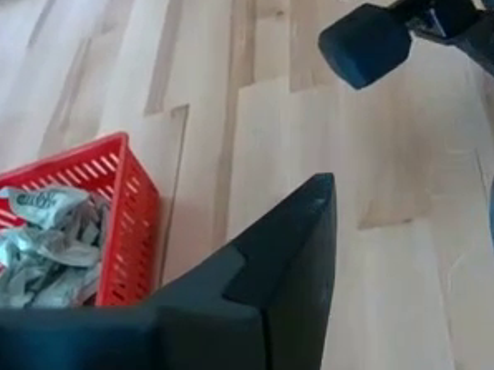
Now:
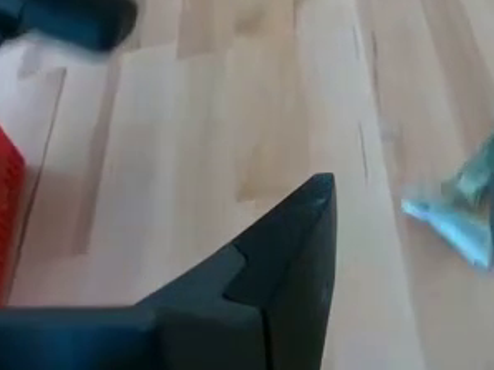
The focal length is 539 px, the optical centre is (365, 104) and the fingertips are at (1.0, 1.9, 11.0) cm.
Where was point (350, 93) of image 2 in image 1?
[464, 122]
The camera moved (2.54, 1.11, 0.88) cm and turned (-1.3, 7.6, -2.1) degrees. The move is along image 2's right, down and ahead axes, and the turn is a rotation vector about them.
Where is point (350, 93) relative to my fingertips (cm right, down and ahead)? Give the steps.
In image 1: (464, 122)
Lens distortion: small
Without the rotation = (464, 122) rotated by (1.3, -7.6, 2.1) degrees = (391, 112)
Shift in x = 391 − 350 = 41 px
Pixels from centre = 391 − 365 = 26 px
Depth = (focal length × move right − pixels from centre × move ahead) ÷ shift = (539 × 2.54 − 26 × 0.88) ÷ 41 = (1369.06 − 22.88) ÷ 41 = 1346.18 ÷ 41 = 32.8 cm
Right of the camera = (x − centre x) × depth ÷ focal length = (350 − 365) × 32.8 ÷ 539 = -0.9 cm
Down from the camera = (y − centre y) × depth ÷ focal length = (93 − 104) × 32.8 ÷ 539 = -0.7 cm
Offset = (right, down, depth) − fingertips = (-0.9, -0.7, 32.8) − (1.0, 1.9, 11.0) = (-1.9, -2.6, 21.8) cm
Between the fingers? no
